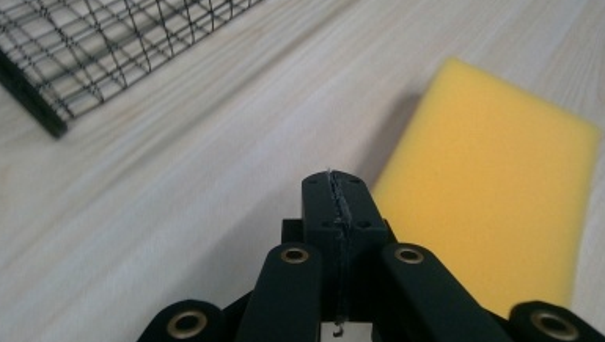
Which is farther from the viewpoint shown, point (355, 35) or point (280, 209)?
point (355, 35)

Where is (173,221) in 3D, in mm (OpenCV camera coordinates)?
(-52, 20, 136)

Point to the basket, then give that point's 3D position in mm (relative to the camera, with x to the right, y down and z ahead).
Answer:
[101,43], at (-101, -64, 170)

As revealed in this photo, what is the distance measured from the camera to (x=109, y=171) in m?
0.142

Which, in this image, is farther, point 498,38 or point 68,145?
point 498,38

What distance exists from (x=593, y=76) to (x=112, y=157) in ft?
0.854

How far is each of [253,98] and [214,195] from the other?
5.3 cm

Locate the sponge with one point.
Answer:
(489, 196)

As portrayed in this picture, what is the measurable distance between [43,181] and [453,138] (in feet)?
0.529

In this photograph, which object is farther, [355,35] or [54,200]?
[355,35]

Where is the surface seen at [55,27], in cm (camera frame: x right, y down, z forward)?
(-12.2, -7.1, 16.7)

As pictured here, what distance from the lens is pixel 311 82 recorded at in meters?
0.174

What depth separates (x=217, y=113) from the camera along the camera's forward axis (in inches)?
6.30

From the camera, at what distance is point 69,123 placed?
14.9cm

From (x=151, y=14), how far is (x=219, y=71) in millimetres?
53

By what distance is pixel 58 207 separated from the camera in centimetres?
13.3

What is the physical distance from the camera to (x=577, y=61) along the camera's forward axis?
0.664 ft

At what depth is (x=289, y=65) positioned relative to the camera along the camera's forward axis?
0.583ft

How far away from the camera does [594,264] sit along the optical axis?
0.147 m
